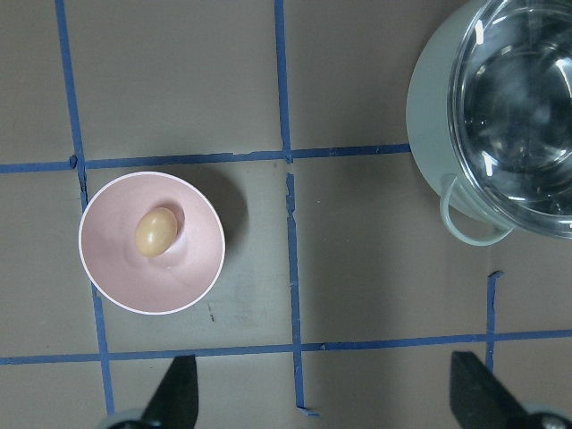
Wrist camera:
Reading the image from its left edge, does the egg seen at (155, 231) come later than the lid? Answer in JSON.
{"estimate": "no"}

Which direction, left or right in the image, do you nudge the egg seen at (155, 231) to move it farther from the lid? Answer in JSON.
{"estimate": "left"}

